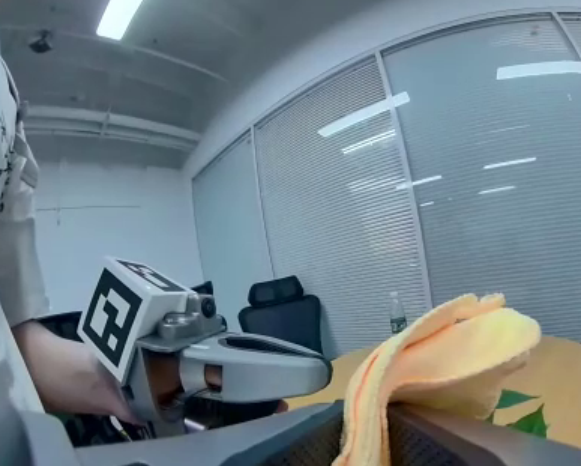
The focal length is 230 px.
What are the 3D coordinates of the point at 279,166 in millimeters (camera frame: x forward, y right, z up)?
(1738, -86, 487)

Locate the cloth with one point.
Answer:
(430, 357)

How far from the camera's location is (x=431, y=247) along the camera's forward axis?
99.2cm

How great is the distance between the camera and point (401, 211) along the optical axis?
110.8 centimetres

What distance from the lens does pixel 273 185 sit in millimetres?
1766

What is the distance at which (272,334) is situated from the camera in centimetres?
135.8

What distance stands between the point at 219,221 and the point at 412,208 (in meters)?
1.733

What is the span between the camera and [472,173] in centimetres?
88.1

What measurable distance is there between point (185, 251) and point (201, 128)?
1326 mm

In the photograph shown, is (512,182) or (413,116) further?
(413,116)

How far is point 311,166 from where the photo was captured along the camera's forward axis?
1.538 m

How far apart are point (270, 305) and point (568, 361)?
1.503 metres

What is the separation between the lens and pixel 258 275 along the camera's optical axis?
6.031ft

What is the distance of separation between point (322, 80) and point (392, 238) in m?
1.203

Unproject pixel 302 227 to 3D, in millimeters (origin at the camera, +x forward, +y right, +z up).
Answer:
(1559, 78, 36)

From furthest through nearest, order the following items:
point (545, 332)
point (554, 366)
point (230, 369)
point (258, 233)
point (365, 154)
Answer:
point (258, 233), point (365, 154), point (545, 332), point (554, 366), point (230, 369)

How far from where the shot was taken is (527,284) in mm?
647

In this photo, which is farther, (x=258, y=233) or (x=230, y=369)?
(x=258, y=233)
